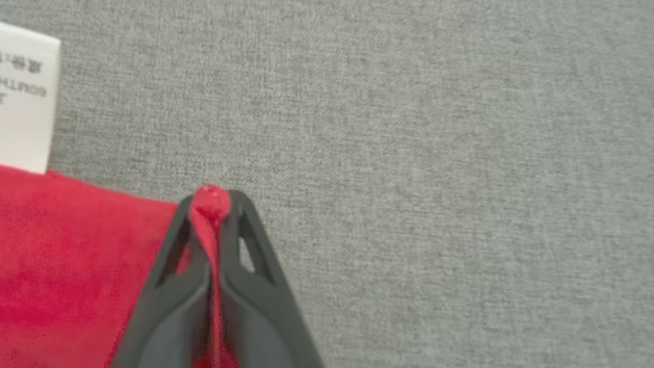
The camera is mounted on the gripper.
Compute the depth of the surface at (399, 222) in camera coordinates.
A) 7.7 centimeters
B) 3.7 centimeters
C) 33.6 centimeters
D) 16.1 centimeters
D
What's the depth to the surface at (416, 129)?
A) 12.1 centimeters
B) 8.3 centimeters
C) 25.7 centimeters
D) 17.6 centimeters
D
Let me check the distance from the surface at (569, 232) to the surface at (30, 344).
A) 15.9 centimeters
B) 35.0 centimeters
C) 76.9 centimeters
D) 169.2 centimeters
A
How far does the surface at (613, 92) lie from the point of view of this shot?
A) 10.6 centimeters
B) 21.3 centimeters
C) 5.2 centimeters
B
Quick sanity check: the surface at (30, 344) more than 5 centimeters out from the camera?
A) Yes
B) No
A
